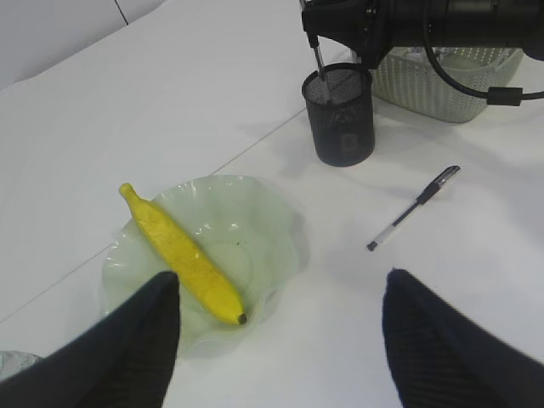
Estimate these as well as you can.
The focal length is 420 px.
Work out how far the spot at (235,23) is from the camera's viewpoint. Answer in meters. About 0.877 m.
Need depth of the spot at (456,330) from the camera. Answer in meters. About 0.084 m.
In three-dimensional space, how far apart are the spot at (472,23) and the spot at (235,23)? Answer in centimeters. About 60.2 cm.
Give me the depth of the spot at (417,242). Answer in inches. About 18.1 in.
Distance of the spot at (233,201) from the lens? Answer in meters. About 0.512 m.
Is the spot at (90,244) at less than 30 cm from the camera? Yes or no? No.
